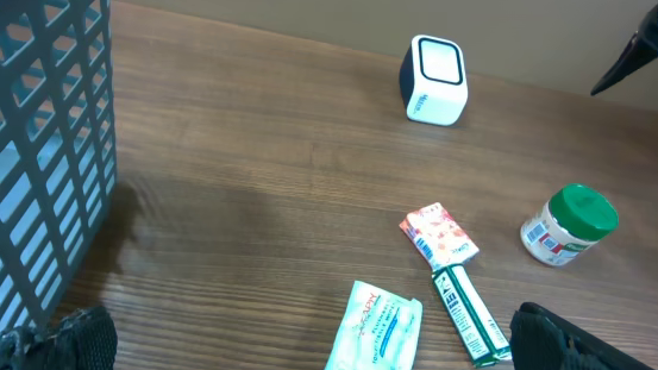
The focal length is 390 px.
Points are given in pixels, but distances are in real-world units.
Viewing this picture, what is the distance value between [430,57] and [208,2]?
387 millimetres

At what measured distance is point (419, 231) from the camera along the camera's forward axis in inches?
17.18

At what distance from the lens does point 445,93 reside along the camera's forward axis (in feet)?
1.922

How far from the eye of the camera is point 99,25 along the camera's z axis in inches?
9.55

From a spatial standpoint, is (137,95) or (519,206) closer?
(137,95)

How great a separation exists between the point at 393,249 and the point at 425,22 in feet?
1.499

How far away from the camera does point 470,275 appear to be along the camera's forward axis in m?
0.441

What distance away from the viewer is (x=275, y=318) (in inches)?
13.86

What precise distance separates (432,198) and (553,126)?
36.1 cm

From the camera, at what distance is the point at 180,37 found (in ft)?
2.024

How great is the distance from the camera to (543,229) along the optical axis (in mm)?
458

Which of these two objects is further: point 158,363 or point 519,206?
point 519,206

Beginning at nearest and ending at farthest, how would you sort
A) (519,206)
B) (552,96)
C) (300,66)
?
1. (519,206)
2. (300,66)
3. (552,96)

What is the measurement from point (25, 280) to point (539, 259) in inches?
20.03

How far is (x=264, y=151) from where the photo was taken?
0.491m

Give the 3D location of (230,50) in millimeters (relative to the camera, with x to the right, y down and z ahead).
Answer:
(-162, -219, 625)

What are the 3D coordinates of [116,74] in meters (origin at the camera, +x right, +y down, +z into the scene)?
(-0.294, -0.152, 0.520)

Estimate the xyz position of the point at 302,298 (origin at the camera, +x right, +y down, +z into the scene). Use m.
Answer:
(-0.026, 0.110, 0.372)

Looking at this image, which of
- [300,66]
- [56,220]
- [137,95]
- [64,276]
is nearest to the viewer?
[56,220]

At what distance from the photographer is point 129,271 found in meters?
0.345

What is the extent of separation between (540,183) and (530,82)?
0.310m

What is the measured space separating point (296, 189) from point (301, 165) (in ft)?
0.134
